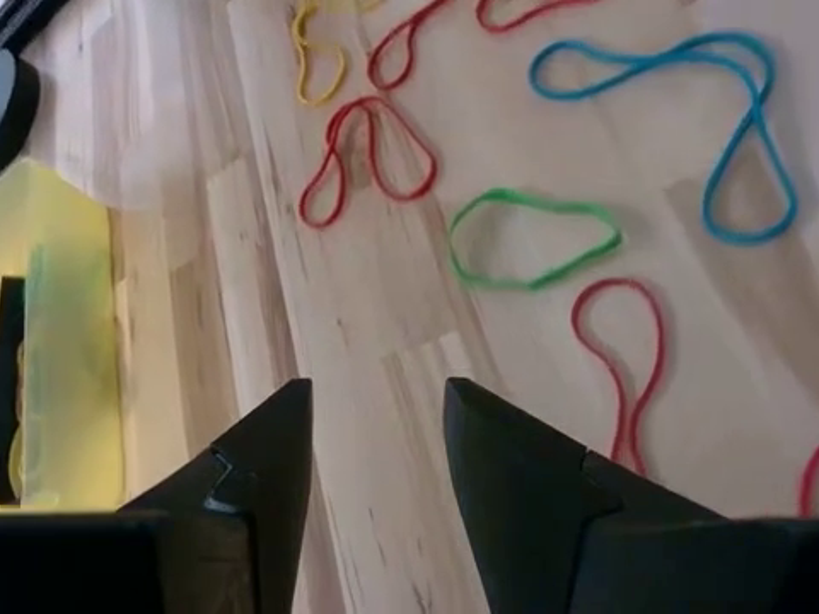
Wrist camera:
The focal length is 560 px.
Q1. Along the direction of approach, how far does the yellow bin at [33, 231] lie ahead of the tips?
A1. approximately 10.0 inches

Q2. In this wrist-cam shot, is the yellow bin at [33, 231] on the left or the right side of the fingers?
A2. left

